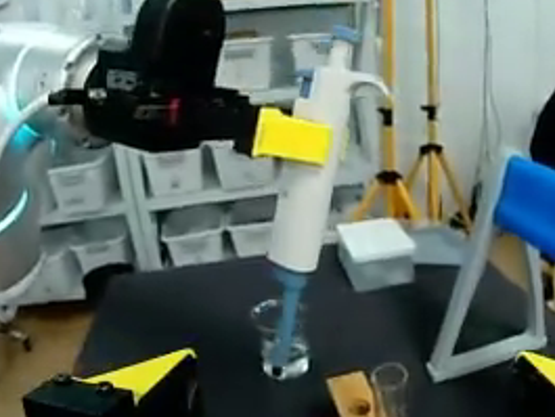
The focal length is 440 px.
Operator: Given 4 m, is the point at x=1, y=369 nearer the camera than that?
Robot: Yes.
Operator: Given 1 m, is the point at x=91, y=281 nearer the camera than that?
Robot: No.
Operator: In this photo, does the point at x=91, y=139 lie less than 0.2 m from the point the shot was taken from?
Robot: No.
